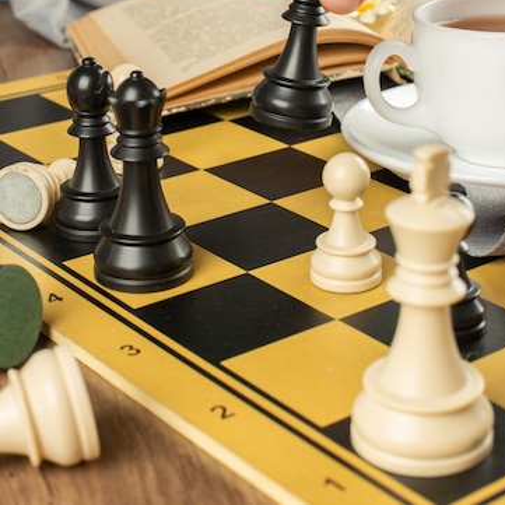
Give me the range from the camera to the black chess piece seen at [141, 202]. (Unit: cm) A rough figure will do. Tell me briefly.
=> That's 64 cm.
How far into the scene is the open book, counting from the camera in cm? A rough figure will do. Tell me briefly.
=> The open book sits about 88 cm away.
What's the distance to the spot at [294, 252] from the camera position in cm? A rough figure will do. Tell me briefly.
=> Estimated at 66 cm.
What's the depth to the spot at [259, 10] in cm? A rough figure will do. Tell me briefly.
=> I'd estimate 92 cm.
